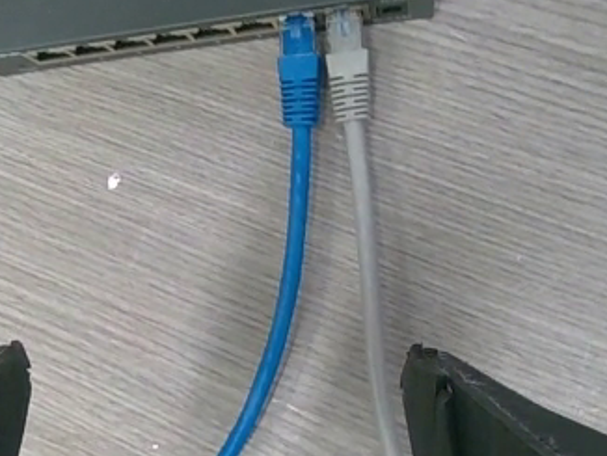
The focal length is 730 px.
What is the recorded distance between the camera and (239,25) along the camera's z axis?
237mm

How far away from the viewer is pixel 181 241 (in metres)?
0.26

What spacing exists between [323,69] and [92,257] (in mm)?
105

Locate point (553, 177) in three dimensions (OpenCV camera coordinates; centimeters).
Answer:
(7.8, -1.5, 23.9)

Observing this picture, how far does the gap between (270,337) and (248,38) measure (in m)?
0.10

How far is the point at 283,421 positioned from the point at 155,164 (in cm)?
10.1

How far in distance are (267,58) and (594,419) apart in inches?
6.24

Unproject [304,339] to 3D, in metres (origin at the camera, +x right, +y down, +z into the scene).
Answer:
(0.000, 0.038, 0.248)

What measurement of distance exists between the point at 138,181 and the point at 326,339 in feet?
0.28

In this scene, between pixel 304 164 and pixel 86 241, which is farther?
pixel 86 241

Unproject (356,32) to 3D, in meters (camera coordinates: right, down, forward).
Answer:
(0.016, -0.060, 0.234)

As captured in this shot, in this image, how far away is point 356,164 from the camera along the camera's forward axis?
233 millimetres

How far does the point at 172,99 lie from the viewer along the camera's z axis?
0.847 feet

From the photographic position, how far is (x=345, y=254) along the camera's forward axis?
247 millimetres

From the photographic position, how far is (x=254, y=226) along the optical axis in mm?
252

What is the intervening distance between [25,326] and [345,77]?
0.481 feet

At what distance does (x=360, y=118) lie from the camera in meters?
0.23

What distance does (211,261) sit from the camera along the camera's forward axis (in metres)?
0.25

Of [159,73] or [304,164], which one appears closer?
[304,164]

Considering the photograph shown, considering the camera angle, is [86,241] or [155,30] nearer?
[155,30]

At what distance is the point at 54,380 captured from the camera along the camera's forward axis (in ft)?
0.85
